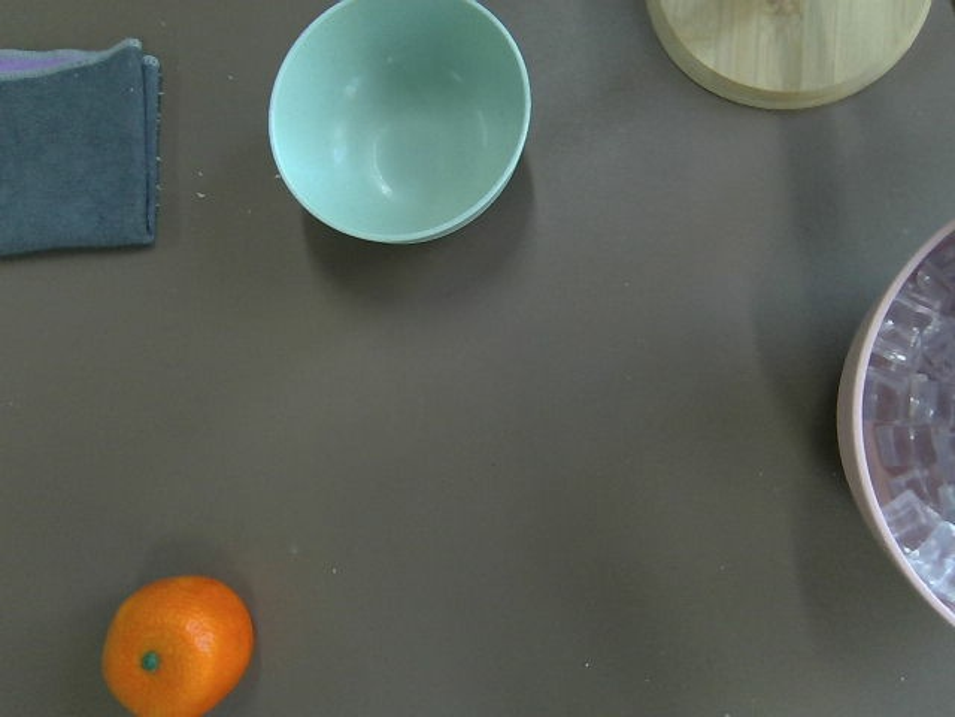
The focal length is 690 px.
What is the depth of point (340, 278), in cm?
40.1
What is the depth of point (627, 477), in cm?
36.7
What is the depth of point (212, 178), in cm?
41.8
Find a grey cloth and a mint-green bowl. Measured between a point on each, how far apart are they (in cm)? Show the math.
Grey cloth: pixel (78, 111), depth ≈ 42.4 cm
Mint-green bowl: pixel (399, 111), depth ≈ 38.6 cm
Offset in the image plane ≈ 20.3 cm
Depth offset = 42.4 − 38.6 = 3.8 cm
Total distance = √(offset in the image plane² + depth offset²) = √(20.3² + 3.8²) = 20.7 cm
